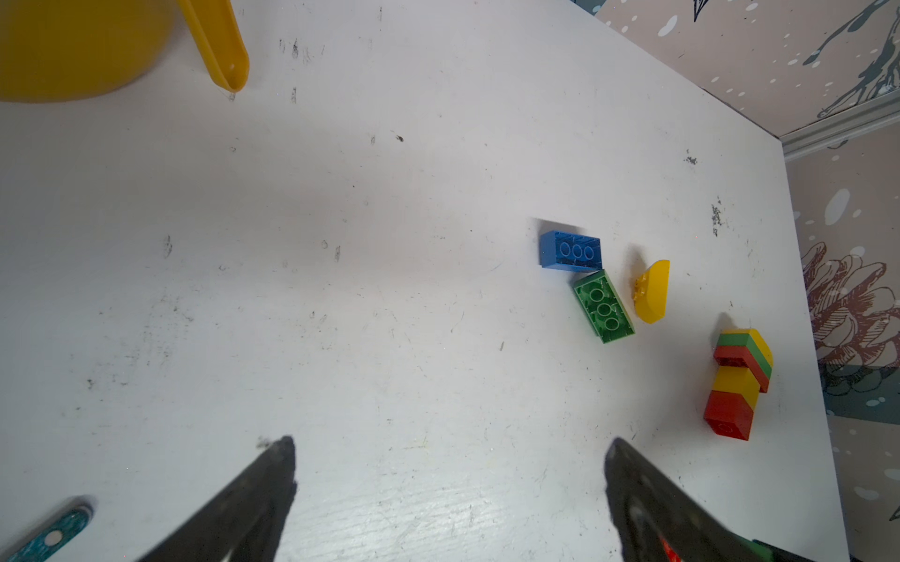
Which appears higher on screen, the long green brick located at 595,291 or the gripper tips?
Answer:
the long green brick located at 595,291
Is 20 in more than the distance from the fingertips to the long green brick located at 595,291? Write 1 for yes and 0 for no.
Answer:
1
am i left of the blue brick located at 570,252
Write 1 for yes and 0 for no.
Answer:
1
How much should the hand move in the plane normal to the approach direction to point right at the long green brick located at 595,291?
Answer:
15.0 cm right; 7.1 cm down
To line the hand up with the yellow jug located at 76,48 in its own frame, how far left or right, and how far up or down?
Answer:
18.3 cm left; 11.1 cm up
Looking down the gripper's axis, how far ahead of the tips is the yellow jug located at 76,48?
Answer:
12.3 cm
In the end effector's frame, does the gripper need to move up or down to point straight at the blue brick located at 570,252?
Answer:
down
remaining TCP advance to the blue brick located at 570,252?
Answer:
22.1 cm
